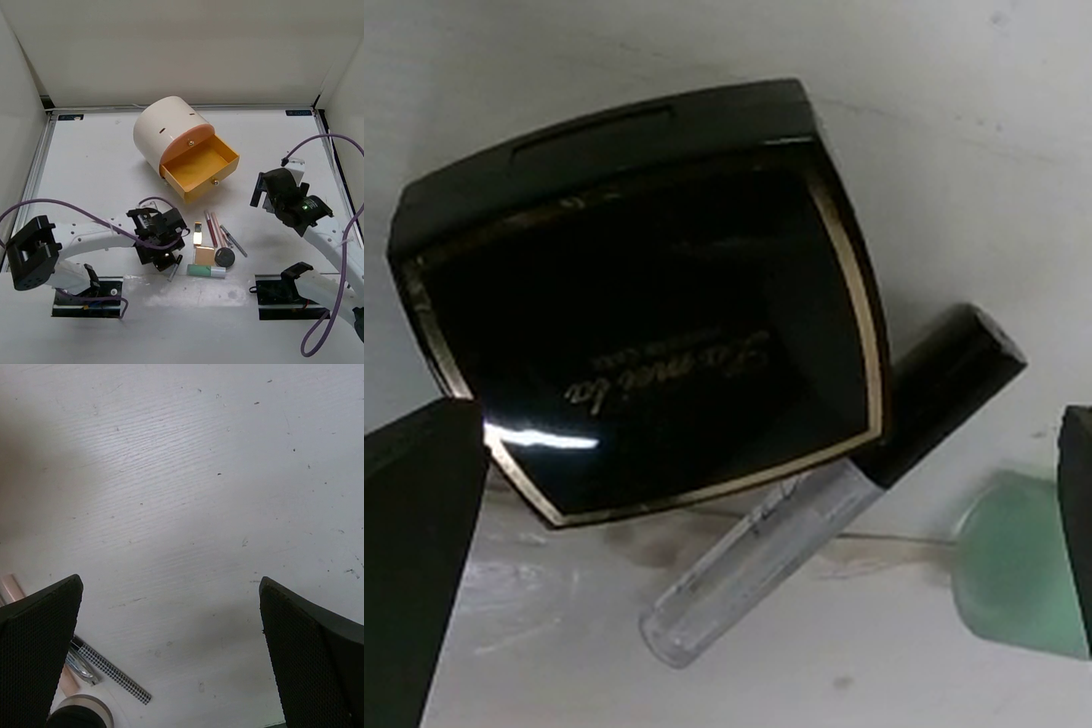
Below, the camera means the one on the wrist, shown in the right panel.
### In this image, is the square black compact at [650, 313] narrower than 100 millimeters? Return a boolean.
true

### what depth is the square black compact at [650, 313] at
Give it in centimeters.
It's roughly 15.1 centimeters from the lens.

